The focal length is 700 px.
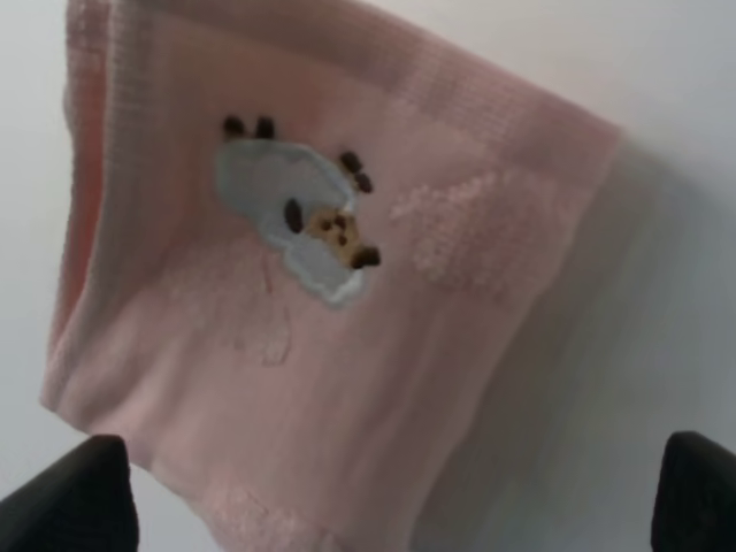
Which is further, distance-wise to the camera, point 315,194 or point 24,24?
point 24,24

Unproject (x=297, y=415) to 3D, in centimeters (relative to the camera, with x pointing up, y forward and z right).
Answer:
(-2.8, 14.5, -1.5)

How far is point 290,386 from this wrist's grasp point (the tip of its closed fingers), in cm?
3.2

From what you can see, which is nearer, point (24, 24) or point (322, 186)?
point (322, 186)

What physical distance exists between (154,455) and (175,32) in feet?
0.305

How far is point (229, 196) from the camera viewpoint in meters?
0.140

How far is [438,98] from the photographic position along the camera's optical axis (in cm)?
12.3

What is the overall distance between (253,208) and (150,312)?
35 mm

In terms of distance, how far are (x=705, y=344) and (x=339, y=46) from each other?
95 millimetres

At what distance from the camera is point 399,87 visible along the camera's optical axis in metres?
0.124

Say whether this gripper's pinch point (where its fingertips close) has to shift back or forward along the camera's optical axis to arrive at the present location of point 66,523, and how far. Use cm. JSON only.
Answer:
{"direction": "back", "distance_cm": 2.4}

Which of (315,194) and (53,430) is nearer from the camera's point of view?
(315,194)

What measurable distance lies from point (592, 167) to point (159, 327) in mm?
95

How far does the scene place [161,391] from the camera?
0.157m

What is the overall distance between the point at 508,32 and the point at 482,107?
0.042 m

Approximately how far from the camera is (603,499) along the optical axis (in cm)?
16.0

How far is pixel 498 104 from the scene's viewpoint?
12.0cm

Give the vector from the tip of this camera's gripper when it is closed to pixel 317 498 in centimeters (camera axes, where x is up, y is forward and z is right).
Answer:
(-1.6, 2.6, -1.3)

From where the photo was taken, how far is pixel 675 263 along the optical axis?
146 millimetres

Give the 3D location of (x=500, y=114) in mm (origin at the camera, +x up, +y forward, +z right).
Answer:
(28, 120, 22)

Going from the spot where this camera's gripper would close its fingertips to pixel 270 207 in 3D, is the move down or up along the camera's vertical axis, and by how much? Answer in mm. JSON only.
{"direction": "up", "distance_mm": 44}

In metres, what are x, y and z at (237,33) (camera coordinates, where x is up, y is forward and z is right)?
(0.043, 0.124, -0.023)

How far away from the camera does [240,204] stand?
0.461 feet

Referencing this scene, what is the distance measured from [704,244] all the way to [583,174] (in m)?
0.036

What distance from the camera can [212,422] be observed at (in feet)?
0.505
